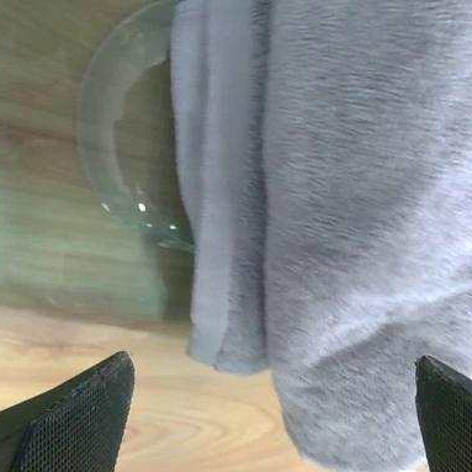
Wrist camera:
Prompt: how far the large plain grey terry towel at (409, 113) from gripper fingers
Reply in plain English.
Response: Looks like 8.3 centimetres.

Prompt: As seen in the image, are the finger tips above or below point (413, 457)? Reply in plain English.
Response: The finger tips appear above point (413, 457) in the image.

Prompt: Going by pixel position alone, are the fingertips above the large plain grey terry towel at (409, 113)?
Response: No.

